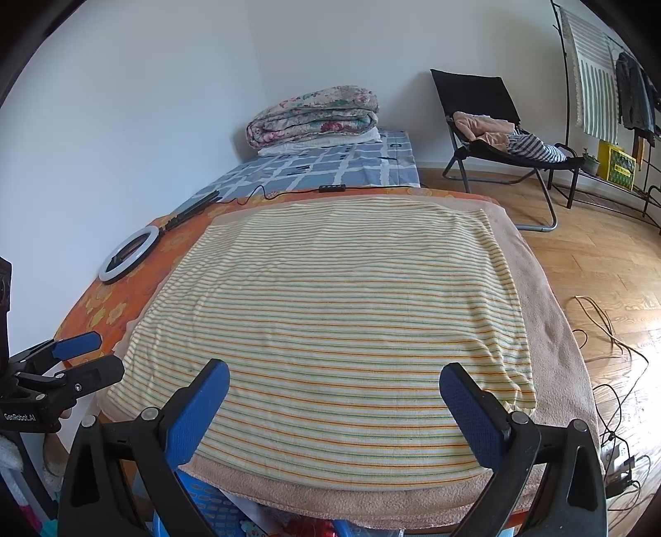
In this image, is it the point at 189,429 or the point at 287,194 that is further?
the point at 287,194

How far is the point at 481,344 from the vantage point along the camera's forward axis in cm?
22.6

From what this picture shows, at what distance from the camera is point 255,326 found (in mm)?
299

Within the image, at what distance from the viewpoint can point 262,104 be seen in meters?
1.445

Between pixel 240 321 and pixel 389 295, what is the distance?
7.51 inches

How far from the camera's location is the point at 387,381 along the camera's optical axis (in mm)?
225

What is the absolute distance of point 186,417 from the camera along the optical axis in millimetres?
68

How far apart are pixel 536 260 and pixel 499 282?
0.119 metres

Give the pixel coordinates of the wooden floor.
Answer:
(636, 326)

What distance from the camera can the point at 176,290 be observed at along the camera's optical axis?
38.6 centimetres

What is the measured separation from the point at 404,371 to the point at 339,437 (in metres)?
0.087

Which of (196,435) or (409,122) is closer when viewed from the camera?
(196,435)

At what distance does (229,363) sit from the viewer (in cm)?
26.3

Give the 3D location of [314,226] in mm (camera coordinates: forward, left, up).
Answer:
(450, 33, 110)

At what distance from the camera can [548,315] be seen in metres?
0.242

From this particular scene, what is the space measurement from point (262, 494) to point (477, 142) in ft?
3.488

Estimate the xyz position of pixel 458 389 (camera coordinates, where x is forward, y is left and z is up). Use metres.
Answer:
(0.087, -0.050, -0.041)

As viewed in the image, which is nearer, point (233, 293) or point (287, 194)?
point (233, 293)
